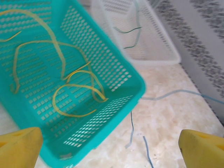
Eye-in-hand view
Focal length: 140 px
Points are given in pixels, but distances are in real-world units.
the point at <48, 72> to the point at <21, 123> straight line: 18.0 centimetres.
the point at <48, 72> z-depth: 34.2 centimetres.
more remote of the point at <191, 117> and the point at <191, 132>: The point at <191, 117>.
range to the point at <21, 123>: 18.5 centimetres.
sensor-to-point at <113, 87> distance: 38.5 centimetres.
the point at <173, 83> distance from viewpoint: 57.6 centimetres.
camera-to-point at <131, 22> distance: 61.1 centimetres.
